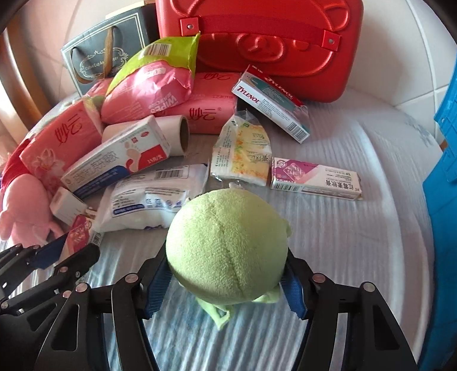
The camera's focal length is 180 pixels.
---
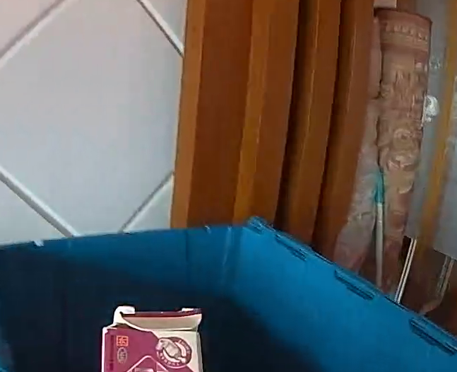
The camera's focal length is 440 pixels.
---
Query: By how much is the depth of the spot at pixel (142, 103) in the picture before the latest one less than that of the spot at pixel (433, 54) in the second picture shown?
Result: 117.6 centimetres
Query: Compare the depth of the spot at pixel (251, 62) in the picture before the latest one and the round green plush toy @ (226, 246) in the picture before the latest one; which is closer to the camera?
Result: the round green plush toy @ (226, 246) in the picture before the latest one
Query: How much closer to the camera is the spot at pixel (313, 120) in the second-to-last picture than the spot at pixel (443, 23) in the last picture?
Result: 107.4 centimetres
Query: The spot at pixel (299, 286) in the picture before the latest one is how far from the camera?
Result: 6.9 centimetres
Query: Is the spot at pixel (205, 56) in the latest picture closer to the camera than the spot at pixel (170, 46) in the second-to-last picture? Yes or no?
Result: no
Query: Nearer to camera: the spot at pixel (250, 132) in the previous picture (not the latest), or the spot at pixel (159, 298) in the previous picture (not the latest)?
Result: the spot at pixel (159, 298) in the previous picture (not the latest)
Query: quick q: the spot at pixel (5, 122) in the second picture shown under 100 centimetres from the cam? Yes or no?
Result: yes
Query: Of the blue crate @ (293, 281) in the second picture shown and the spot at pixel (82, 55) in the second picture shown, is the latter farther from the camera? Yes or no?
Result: yes
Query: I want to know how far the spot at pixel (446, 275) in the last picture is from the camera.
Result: 142.9 centimetres
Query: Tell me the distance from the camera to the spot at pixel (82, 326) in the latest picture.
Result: 52.1 centimetres
